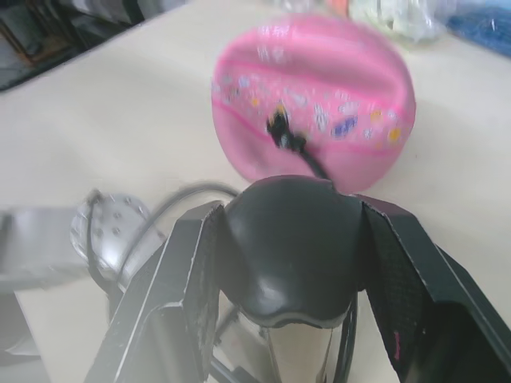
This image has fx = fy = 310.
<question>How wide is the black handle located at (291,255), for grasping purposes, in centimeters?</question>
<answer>3.7</answer>
